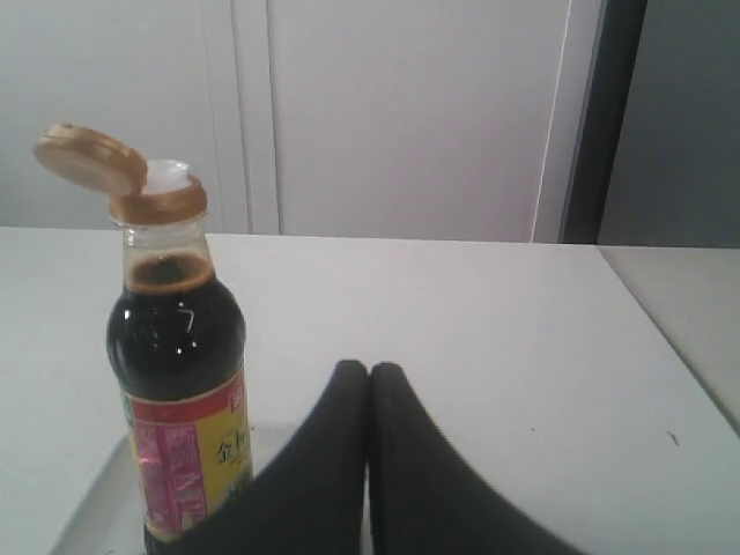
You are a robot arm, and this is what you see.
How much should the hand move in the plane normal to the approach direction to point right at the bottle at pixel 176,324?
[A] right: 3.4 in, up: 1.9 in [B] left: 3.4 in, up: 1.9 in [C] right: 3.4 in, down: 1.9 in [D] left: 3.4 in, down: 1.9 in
D
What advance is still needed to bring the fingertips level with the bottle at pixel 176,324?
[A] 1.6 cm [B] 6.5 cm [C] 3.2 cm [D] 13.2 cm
D
